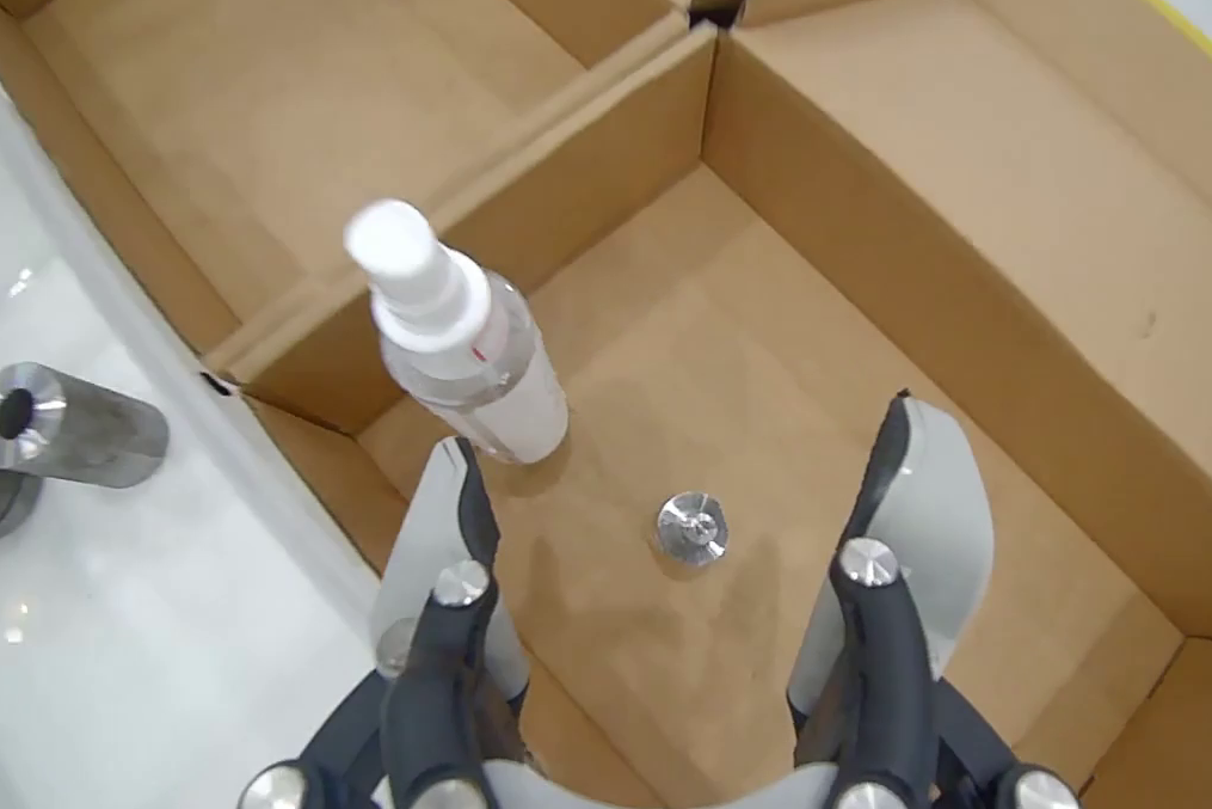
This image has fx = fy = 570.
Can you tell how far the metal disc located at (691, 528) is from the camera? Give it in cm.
That's 22.1 centimetres.
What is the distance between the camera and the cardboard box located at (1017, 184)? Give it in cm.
Approximately 22.2 centimetres.
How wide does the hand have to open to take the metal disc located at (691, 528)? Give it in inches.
Roughly 1.1 inches.
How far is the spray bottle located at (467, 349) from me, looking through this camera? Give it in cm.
Depth: 13.3 centimetres.
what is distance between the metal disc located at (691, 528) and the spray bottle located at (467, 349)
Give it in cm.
Approximately 11.7 centimetres.
